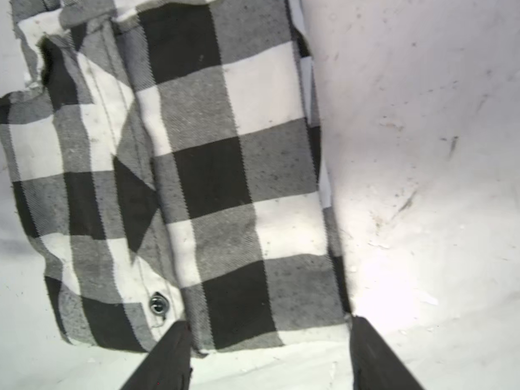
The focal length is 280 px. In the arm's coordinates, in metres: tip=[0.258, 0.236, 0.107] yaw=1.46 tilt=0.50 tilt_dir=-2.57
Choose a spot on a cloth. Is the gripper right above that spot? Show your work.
Cloth: pixel (158, 131)
Spot straight below the gripper: (307, 252)
Offset right in the image ≈ -0.084 m
Offset up in the image ≈ 0.067 m
Image right, in the arm's axes = (cos(yaw), sin(yaw)) = (cos(1.46), sin(1.46)) = (0.111, 0.994)
Image up, in the arm's axes = (-sin(yaw), cos(yaw)) = (-0.994, 0.111)
Move = offset right * image right + offset up * image up = -0.084 * (0.111, 0.994) + 0.067 * (-0.994, 0.111) = (-0.076, -0.076) m
New position = tip + move = (0.258, 0.236) + (-0.076, -0.076) = (0.182, 0.160) m
Distance to move = sqrt((-0.076)^2 + (-0.076)^2) = 0.107 m
Lined up (within 0.02 m)? 0.107 >= 0.02, so no
